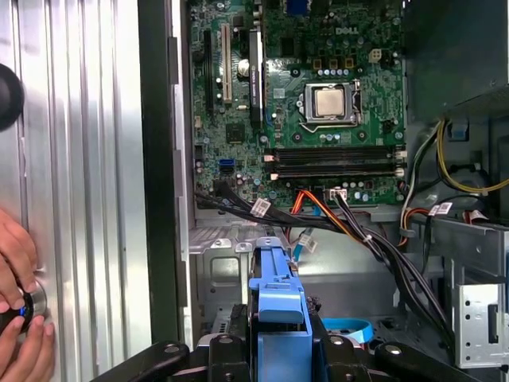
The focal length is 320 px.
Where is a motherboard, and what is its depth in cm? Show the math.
Pixel: (297, 83)
Edges: (192, 104), (402, 100)
Size in pixels = √((402 - 192)² + (104 - 100)²) = 210 px
Actual size ≈ 24.4 cm
Depth = focal length × actual size / size in pixels = 320 × 24.4 / 210 = 37.2 cm
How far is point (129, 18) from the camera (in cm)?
37.7
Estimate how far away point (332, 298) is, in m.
0.388
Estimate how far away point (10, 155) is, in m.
0.380
